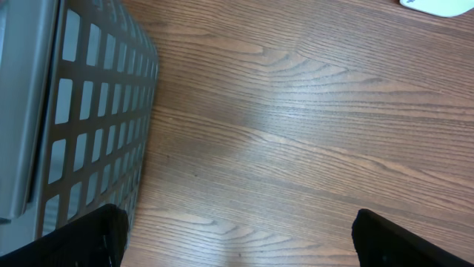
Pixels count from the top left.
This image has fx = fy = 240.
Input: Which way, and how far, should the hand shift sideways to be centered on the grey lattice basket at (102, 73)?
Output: left by 0.098 m
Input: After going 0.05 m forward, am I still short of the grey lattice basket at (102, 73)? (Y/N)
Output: Y
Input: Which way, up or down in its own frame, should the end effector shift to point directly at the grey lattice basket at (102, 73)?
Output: up
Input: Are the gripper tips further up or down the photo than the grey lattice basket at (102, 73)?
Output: down
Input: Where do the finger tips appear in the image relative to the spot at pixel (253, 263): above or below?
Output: above
